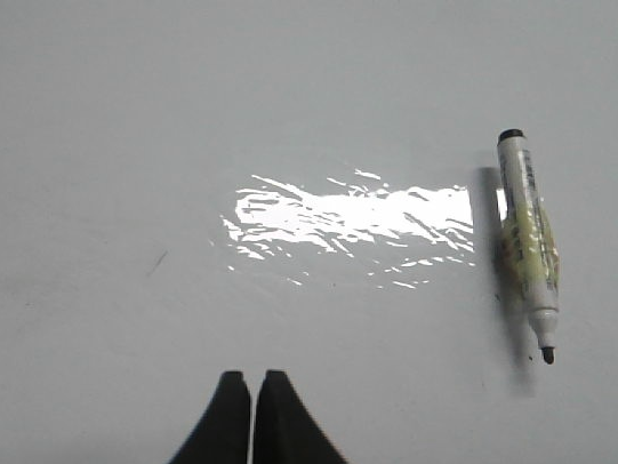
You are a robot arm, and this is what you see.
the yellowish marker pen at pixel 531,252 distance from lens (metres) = 0.285
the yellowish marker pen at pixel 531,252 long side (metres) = 0.119
